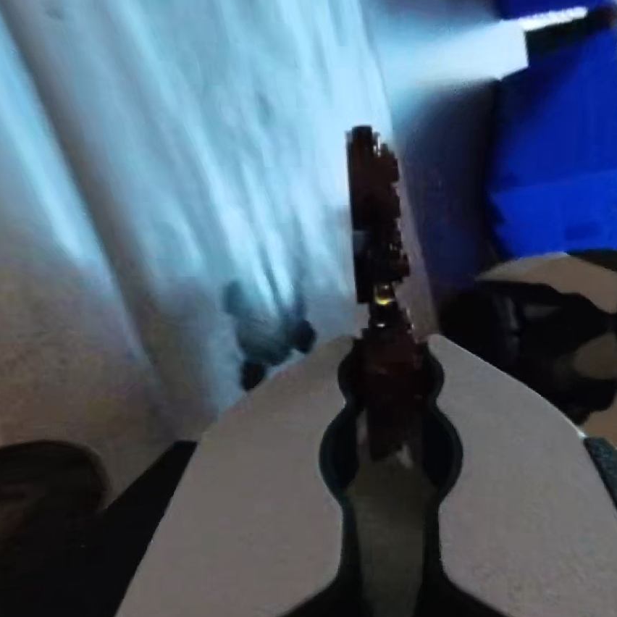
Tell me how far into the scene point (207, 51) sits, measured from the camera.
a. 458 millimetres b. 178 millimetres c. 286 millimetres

b. 178 millimetres

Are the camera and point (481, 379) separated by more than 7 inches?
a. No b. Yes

a. No

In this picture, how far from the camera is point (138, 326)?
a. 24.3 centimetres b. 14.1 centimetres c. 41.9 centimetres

b. 14.1 centimetres

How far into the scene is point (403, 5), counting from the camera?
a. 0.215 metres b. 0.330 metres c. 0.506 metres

b. 0.330 metres

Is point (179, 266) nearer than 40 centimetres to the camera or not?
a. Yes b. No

a. Yes

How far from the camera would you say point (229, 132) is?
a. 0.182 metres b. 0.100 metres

a. 0.182 metres

